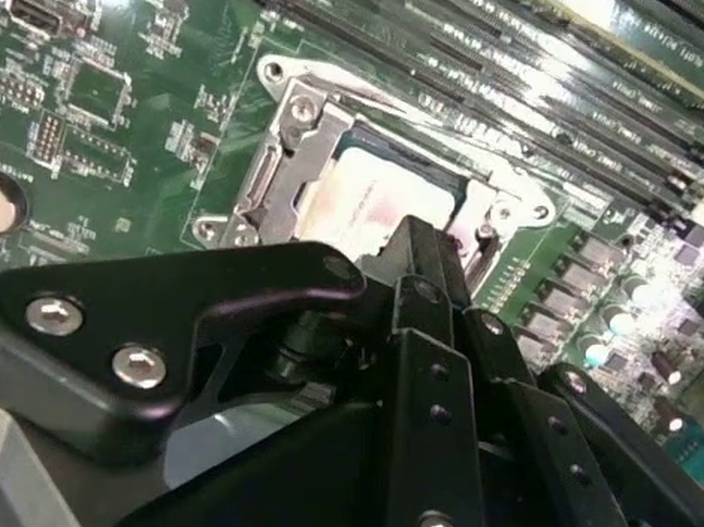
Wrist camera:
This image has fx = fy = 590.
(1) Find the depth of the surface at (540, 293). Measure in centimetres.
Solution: 20.4 cm
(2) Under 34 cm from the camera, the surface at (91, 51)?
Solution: Yep
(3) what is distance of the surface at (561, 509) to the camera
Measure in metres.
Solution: 0.075 m
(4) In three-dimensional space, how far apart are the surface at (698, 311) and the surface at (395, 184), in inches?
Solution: 4.8 in
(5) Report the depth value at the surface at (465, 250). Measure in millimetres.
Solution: 193 mm
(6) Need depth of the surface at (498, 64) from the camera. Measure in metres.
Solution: 0.174 m
